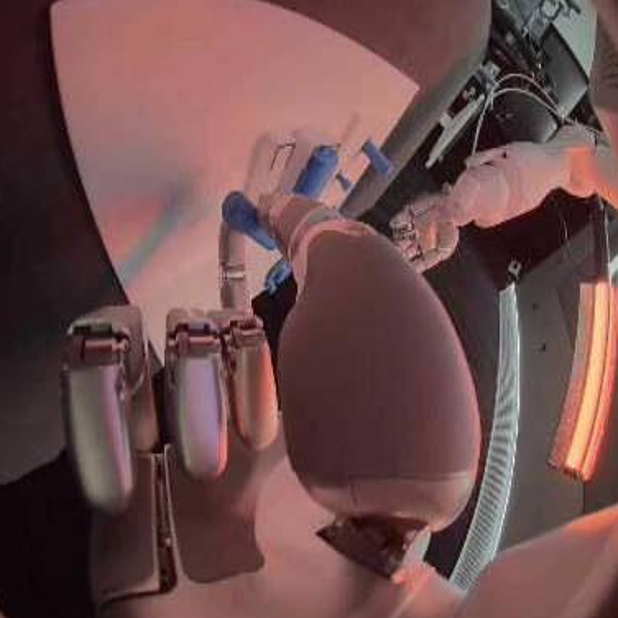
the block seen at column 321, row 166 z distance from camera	6.4 in.
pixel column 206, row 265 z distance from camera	7.9 in.
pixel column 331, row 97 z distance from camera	5.9 in.
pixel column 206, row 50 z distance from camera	2.4 in.
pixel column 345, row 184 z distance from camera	10.4 in.
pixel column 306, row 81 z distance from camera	4.7 in.
